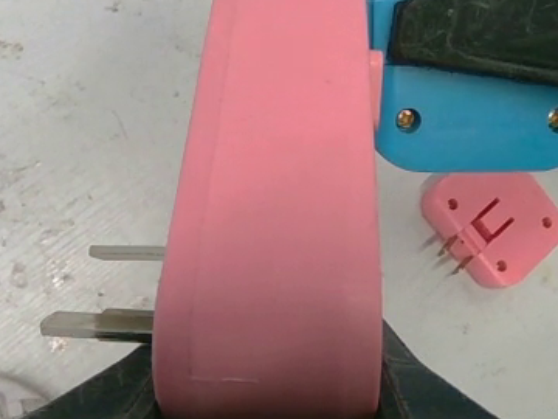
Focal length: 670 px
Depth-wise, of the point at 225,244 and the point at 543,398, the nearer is the point at 225,244.
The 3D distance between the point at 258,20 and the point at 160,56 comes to 21.9 cm.
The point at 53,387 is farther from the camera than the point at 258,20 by 17.0 cm.
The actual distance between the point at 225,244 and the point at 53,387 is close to 23.3 cm.
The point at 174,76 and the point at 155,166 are 4.6 cm apart.
